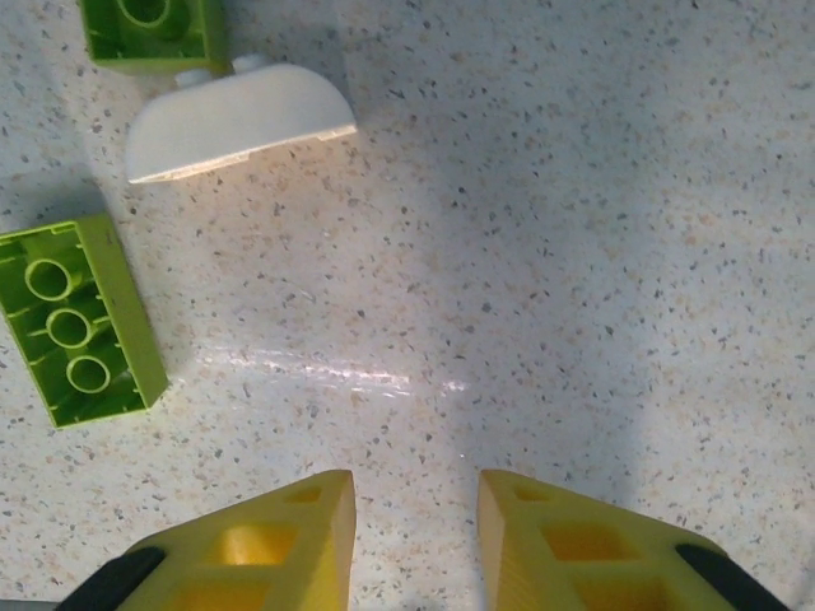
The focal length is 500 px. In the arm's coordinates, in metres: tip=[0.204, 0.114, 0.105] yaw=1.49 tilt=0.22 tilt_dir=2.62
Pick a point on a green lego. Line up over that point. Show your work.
Green lego: pixel (71, 308)
Where the gripper would land: (390, 337)
Error right in the picture ≈ -0.099 m
Error up in the picture ≈ 0.020 m
Picture right, in the arm's axes = (cos(yaw), sin(yaw)) = (cos(1.49), sin(1.49)) = (0.081, 0.997)
Picture up, in the arm's axes = (-sin(yaw), cos(yaw)) = (-0.997, 0.081)
Move = error right × picture right + error up × picture up = -0.099 × (0.081, 0.997) + 0.020 × (-0.997, 0.081) = (-0.028, -0.097) m
Target = tip + move = (0.204, 0.114) + (-0.028, -0.097) = (0.176, 0.017) m
Length of the move = √((-0.028)² + (-0.097)²) = 0.101 m
Lined up to begin with (within 0.02 m)? 0.101 ≥ 0.02, so no
